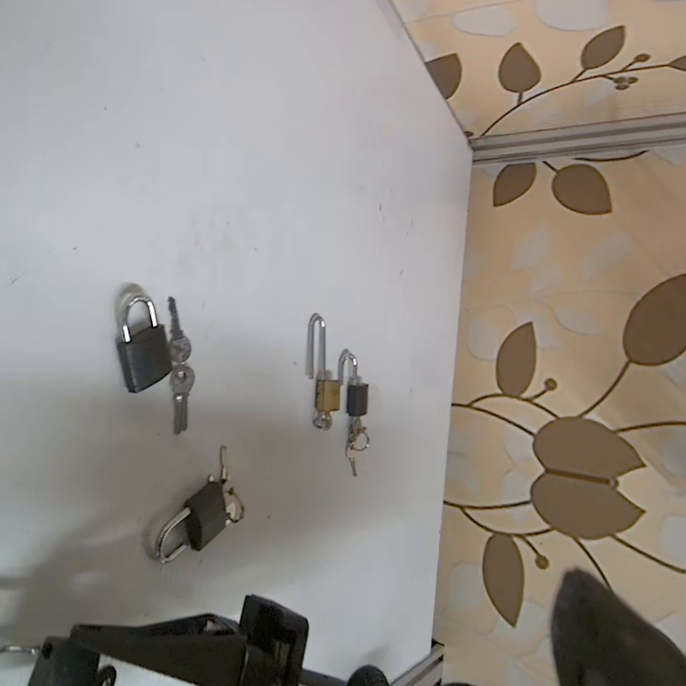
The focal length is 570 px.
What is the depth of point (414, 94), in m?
0.715
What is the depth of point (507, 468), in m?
0.856
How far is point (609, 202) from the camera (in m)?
0.873
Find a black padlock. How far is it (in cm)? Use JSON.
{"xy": [145, 348], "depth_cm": 32.9}
